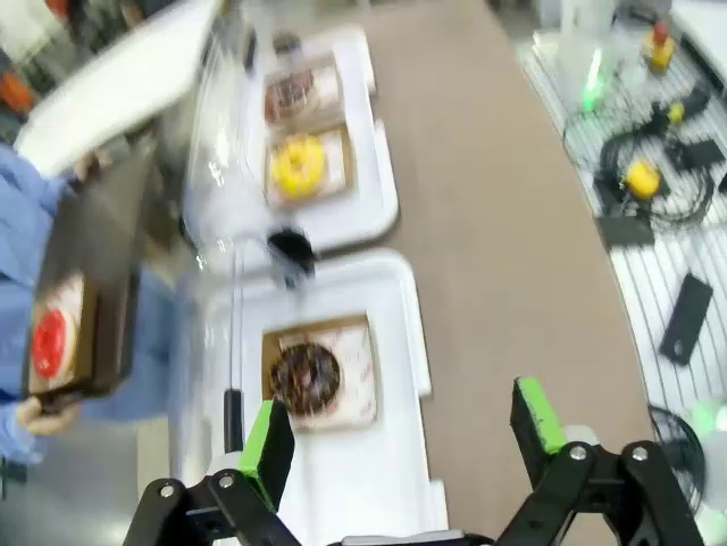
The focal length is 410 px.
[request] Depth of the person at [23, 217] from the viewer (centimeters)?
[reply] 54 cm
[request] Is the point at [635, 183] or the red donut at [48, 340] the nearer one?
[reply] the red donut at [48, 340]
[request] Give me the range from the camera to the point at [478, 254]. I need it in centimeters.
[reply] 51 cm
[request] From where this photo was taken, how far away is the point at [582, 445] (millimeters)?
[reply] 93 mm
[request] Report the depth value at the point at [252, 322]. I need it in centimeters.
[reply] 55 cm
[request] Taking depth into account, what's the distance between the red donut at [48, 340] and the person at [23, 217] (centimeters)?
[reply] 29 cm
